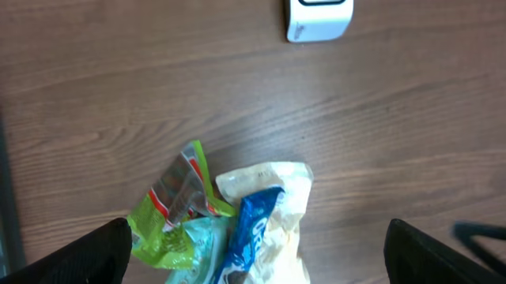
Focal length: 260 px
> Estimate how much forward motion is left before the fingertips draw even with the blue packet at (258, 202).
6.0 inches
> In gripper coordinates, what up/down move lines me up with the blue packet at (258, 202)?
down 4.3 inches
